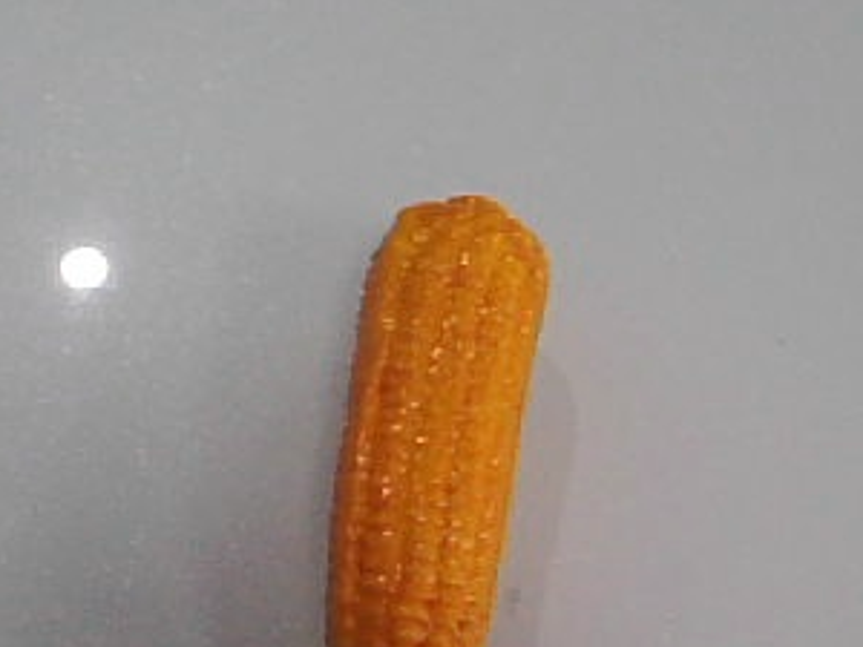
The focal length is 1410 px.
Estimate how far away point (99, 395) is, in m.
0.37
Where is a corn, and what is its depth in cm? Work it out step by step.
Pixel: (453, 303)
Endpoints: (340, 457), (510, 486)
Span in the image = √((510 − 340)² + (486 − 457)²) = 172 px
True span ≈ 4.0 cm
Depth = focal length × true span ÷ span in the image = 1410 × 4.0 ÷ 172 = 32.8 cm
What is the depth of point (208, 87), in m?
0.41
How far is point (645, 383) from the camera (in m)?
0.38
